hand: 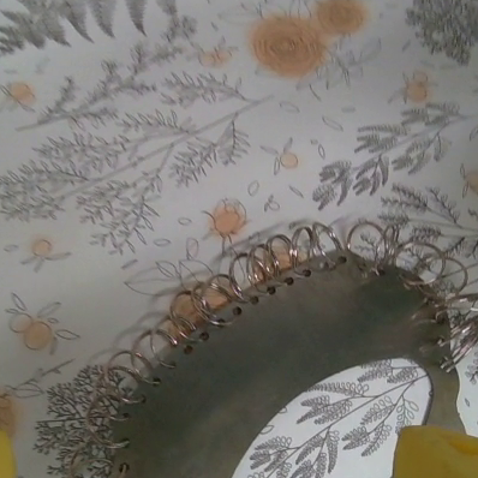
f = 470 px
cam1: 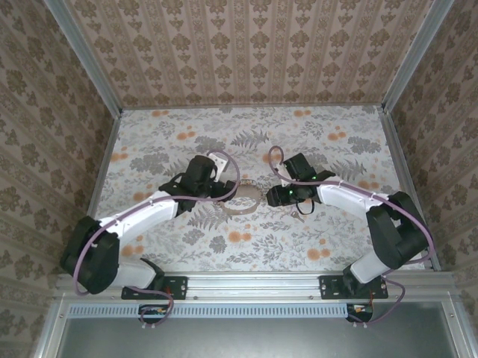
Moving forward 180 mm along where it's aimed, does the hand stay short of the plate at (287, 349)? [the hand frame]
No.
